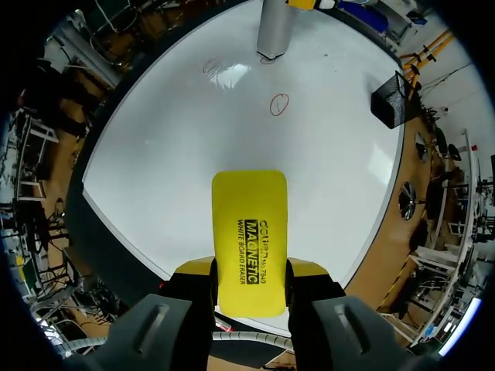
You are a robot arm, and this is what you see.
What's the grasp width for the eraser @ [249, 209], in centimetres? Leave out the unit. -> 4.5
